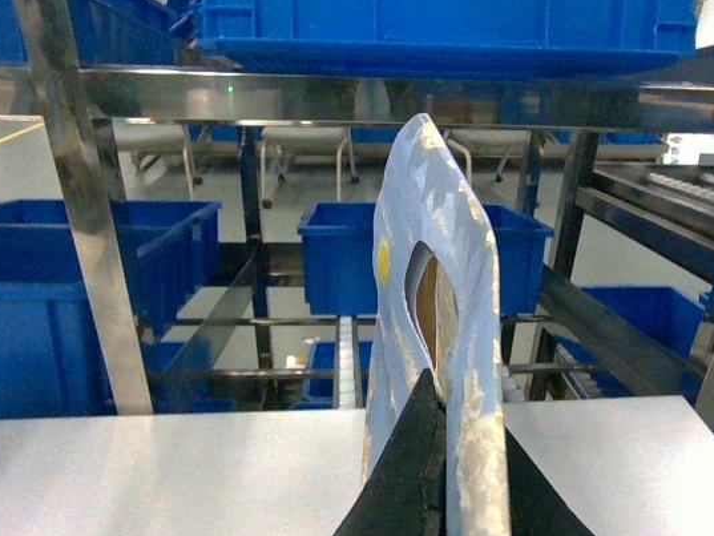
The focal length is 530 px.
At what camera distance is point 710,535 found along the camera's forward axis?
440 millimetres

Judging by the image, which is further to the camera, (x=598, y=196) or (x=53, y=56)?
(x=598, y=196)

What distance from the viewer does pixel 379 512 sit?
0.065 metres

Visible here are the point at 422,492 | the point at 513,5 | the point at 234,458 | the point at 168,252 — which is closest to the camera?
the point at 422,492

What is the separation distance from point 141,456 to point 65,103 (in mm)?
331

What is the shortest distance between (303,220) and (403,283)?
0.923 metres

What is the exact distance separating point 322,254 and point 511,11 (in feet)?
2.043

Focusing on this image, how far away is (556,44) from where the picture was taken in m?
0.418

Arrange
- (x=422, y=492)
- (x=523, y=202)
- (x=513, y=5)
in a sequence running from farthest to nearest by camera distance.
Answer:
(x=523, y=202)
(x=513, y=5)
(x=422, y=492)

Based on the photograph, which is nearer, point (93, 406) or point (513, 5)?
point (513, 5)

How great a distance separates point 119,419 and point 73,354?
115 mm

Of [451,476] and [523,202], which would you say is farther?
[523,202]

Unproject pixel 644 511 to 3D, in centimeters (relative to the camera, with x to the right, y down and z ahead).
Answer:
(26.0, 22.2, 46.4)

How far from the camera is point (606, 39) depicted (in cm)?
41.9

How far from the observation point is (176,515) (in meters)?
0.474

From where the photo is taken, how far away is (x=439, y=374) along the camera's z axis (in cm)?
9.2

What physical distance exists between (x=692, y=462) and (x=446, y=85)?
44.5 cm

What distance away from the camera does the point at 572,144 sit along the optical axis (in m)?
1.153

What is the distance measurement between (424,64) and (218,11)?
6.67 inches

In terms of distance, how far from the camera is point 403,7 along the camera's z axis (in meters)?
0.412

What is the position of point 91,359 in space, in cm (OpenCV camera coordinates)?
(-31.0, 10.8, 64.2)

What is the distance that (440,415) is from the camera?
0.263ft

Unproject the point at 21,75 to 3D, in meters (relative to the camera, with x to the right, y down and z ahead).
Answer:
(-0.262, -0.152, 0.432)
